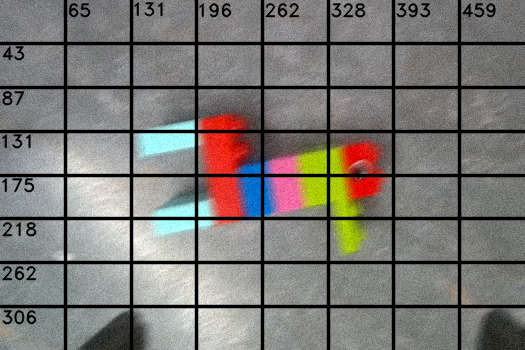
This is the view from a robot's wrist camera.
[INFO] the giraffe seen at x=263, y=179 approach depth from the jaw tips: 121 millimeters
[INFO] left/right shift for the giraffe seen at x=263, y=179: left 34 millimeters
